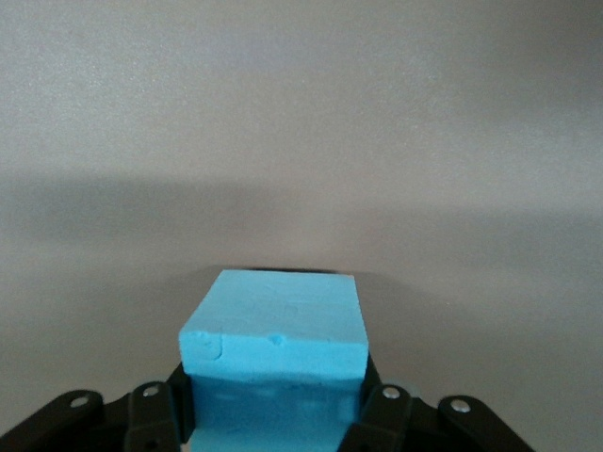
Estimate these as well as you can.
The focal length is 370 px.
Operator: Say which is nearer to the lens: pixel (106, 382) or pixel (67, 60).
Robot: Pretty sure it's pixel (67, 60).
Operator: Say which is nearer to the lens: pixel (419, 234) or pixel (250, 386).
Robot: Pretty sure it's pixel (250, 386).
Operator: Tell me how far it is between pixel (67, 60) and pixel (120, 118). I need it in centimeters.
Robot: ~3.3cm
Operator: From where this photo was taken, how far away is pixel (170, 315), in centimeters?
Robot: 19.3cm from the camera.
